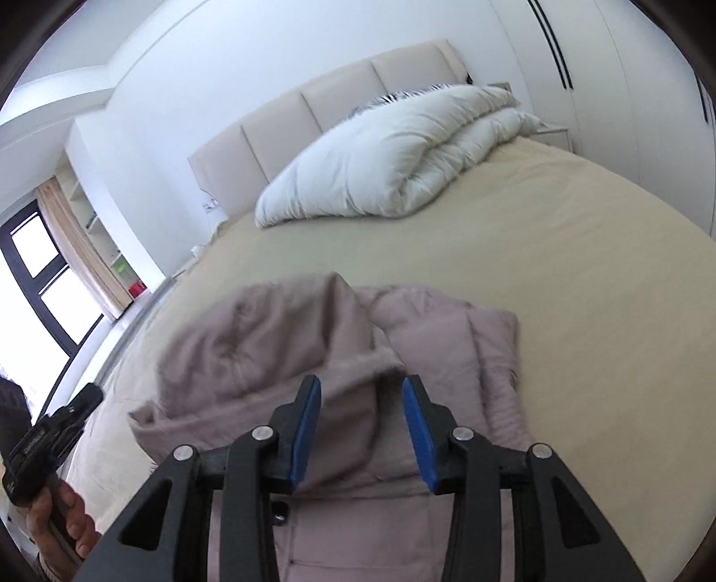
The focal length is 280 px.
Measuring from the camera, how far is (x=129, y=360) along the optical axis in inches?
29.02

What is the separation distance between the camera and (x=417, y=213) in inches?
22.35

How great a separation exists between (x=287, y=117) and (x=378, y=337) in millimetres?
1643

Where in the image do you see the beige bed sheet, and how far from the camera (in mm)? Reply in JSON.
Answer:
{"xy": [582, 269], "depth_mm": 260}

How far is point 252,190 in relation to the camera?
5.211 ft

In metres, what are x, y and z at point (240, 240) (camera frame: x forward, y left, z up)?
(1.173, 0.553, 0.322)

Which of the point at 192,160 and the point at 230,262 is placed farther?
the point at 192,160

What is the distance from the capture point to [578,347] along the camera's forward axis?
0.648 feet

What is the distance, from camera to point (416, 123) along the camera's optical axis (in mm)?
543

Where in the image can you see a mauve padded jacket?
[269, 340]

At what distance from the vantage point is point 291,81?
4.135ft

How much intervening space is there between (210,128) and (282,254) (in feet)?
5.10

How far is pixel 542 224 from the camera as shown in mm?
357

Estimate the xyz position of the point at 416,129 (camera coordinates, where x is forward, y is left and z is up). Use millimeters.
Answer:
(535, -136, 424)

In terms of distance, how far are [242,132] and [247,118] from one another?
96mm

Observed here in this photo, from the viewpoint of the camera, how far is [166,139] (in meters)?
1.40

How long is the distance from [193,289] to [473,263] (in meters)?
1.00

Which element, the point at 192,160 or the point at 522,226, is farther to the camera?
the point at 192,160

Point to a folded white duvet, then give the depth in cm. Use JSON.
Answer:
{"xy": [394, 157], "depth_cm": 52.5}

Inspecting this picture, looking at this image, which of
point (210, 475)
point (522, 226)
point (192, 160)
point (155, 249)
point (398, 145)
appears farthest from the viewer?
point (155, 249)

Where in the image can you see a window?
(36, 278)
